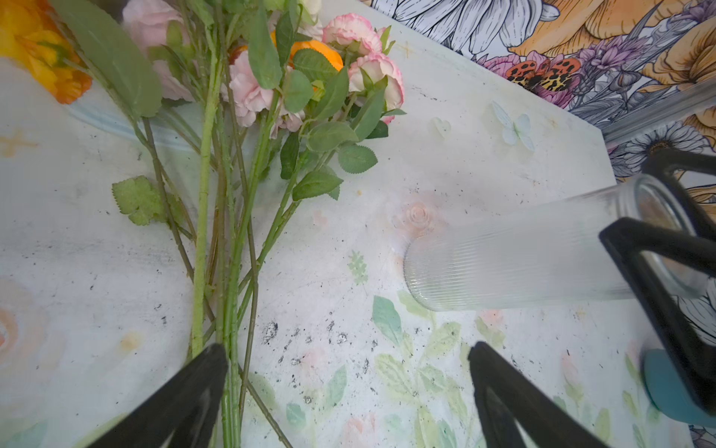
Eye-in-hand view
How much left-right adjustment before the fingers are lined up with the flower @ 65,84 in centimetres?
left by 23
whats the distance gripper tips -> the pink bloom @ 349,28
Measure in centimetres. Digits only.
33
How far is the flower @ 65,84 displaced vertically from the end effector's aim, in the end effector frame in centimetres?
up by 8
How far forward along the tool axis does the flower @ 65,84 sit relative to the gripper's fingertips in centimetres? Digits only.
17
